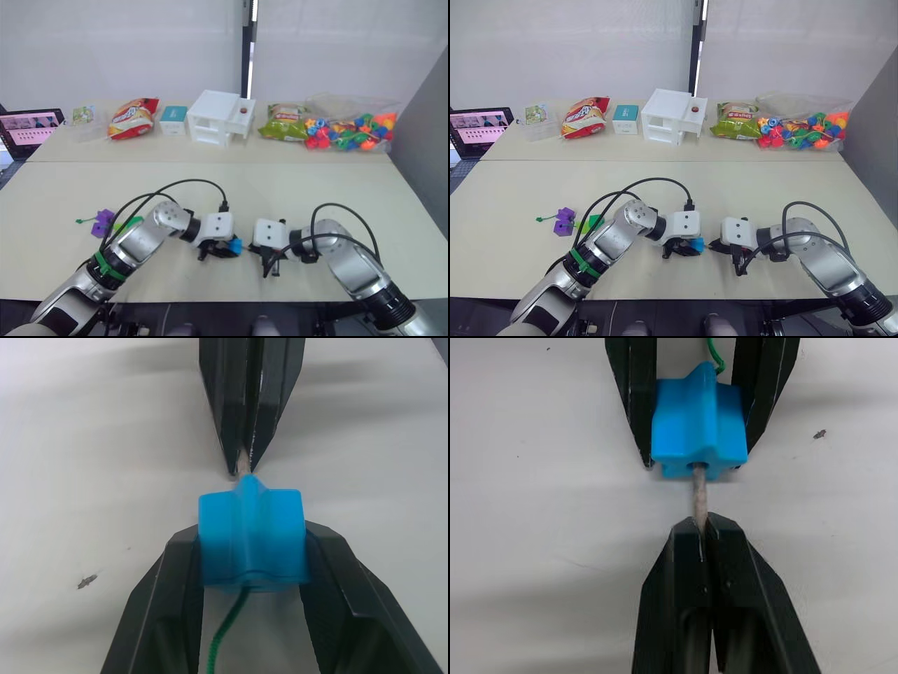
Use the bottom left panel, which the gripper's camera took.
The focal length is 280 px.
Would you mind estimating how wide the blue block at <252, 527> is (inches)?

The blue block at <252, 527> is roughly 1.2 inches across.

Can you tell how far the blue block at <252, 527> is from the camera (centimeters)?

The camera is separated from the blue block at <252, 527> by 7.7 centimeters.

